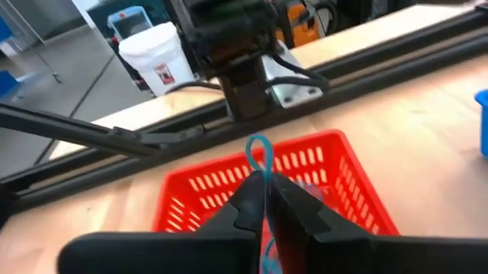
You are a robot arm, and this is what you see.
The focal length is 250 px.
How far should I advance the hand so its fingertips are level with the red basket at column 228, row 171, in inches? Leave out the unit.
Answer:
3.9
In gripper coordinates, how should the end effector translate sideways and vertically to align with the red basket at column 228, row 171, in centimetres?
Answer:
left: 2.5, then down: 4.9
